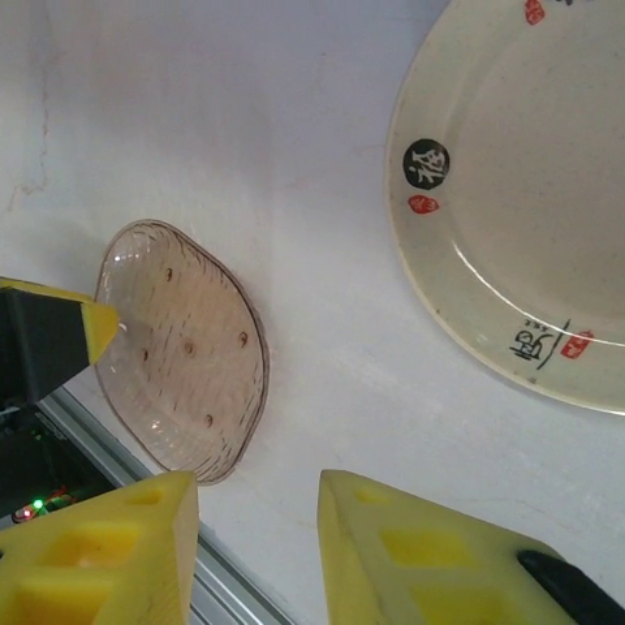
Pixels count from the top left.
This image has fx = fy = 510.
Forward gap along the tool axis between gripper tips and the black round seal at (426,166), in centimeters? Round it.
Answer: 12 cm
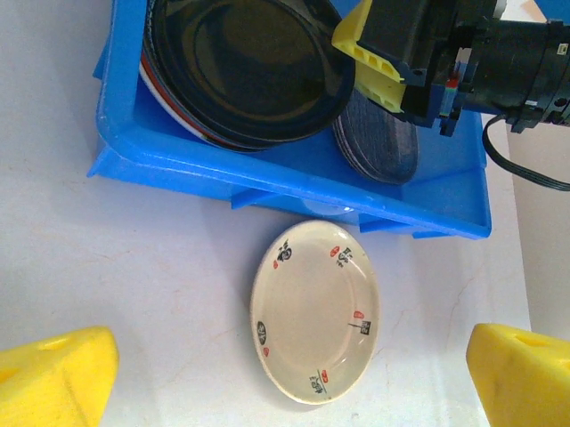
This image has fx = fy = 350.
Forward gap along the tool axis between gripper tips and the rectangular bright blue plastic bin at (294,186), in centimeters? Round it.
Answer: 11 cm
